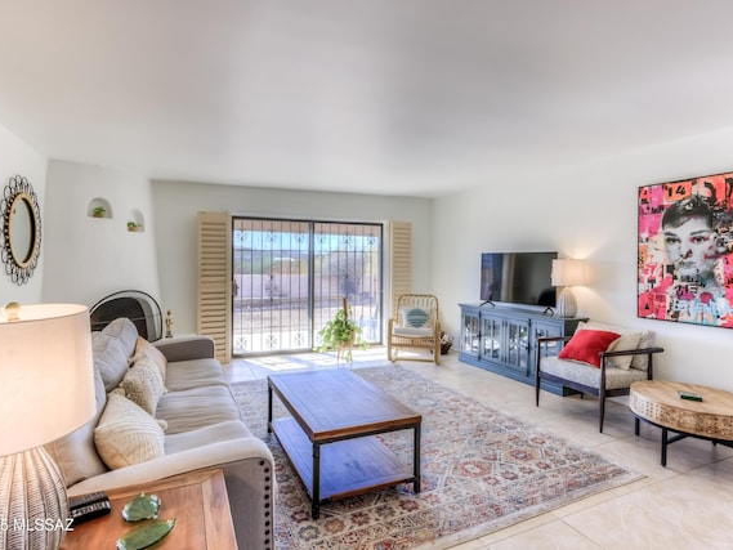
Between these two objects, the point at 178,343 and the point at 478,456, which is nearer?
the point at 478,456

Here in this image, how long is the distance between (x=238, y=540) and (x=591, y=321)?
3817 mm

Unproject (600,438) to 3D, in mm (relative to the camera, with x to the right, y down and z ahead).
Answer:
(1790, 1247, 3202)

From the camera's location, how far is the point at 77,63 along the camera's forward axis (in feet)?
7.22

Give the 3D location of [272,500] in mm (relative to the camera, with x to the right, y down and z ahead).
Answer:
(-373, 897, 1693)

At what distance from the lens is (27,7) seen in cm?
171

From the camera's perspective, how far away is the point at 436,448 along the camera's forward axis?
303 cm

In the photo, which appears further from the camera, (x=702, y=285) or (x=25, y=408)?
(x=702, y=285)

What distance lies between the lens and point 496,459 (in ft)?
9.42

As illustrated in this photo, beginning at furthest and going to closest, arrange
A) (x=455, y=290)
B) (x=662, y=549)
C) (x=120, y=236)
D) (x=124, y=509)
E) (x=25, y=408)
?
(x=455, y=290), (x=120, y=236), (x=662, y=549), (x=124, y=509), (x=25, y=408)

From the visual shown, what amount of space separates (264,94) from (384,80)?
2.48 feet

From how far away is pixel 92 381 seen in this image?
1.13 meters

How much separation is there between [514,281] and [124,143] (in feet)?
13.8

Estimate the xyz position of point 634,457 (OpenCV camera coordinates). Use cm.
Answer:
(184, 126, 288)

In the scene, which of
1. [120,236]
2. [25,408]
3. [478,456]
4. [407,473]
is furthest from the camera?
[120,236]

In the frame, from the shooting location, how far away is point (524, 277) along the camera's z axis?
15.9 feet

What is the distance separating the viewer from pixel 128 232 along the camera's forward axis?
475 centimetres

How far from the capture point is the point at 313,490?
7.31ft

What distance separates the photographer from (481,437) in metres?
3.23

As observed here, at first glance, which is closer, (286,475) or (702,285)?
(286,475)

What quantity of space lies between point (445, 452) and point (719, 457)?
1887 mm

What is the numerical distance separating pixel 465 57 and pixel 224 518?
219cm

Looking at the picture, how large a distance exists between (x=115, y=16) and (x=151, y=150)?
2.29 metres
